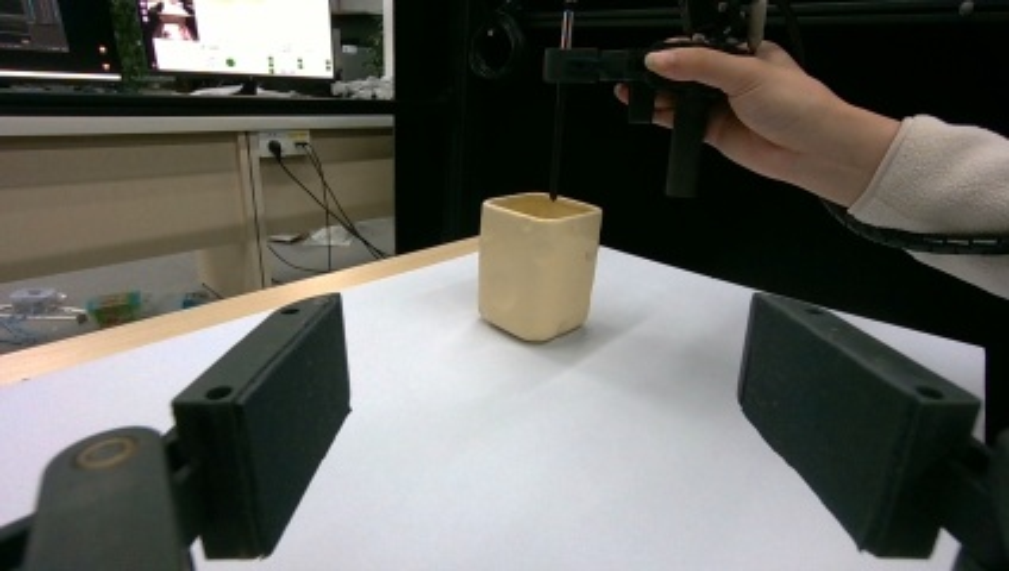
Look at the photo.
the cream square cup breadth	9.7 cm.
the cream square cup depth (from camera)	39.8 cm.
